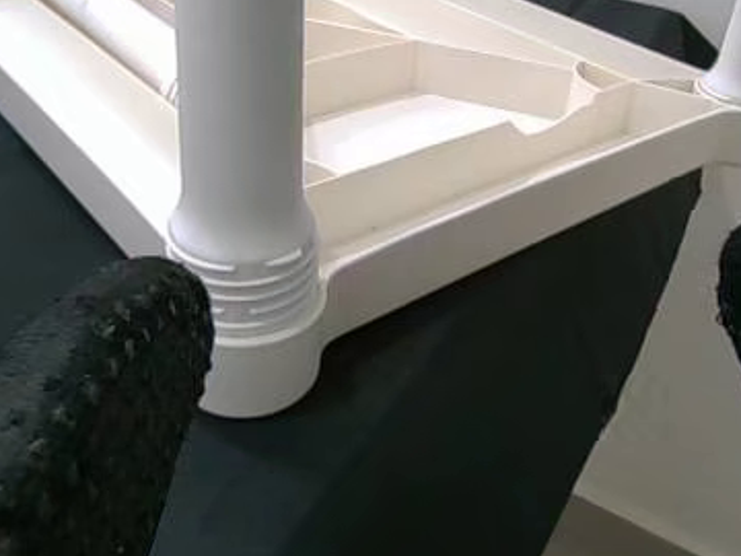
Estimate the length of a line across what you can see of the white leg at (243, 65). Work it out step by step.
Physical span ~ 3.3 cm
Opposite edges: (180, 67), (301, 64)
Apparent span = sqrt((301 - 180)**2 + (67 - 64)**2) = 121 px
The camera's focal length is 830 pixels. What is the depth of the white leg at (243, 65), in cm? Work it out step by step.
Depth = focal length * physical span / apparent span = 830 * 3.3 / 121 = 22.6 cm
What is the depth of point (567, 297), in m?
0.380
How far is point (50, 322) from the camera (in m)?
0.077
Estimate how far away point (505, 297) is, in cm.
35.1
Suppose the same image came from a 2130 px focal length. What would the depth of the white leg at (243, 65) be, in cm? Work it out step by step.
Depth = focal length * physical span / apparent span = 2130 * 3.3 / 121 = 58.1 cm
